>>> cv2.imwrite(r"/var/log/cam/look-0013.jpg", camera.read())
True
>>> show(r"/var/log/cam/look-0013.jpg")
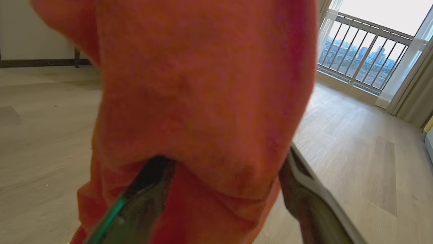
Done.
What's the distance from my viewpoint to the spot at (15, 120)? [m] 0.91 m
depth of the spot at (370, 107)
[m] 2.91 m
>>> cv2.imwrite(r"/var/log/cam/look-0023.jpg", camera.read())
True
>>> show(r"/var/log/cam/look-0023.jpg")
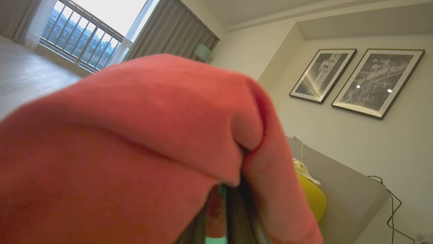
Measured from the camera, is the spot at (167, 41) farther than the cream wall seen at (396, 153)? yep
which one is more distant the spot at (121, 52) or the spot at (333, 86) the spot at (121, 52)
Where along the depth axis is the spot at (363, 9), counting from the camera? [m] 1.48 m
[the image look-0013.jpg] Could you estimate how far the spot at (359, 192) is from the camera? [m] 1.19 m
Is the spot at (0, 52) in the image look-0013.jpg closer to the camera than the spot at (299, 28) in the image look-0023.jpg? yep
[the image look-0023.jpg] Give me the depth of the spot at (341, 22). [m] 1.70 m
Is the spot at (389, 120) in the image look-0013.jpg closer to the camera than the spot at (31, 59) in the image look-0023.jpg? nope
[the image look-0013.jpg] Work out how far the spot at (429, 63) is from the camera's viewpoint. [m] 2.75 m
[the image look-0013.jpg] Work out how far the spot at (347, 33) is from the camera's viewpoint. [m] 3.22 m
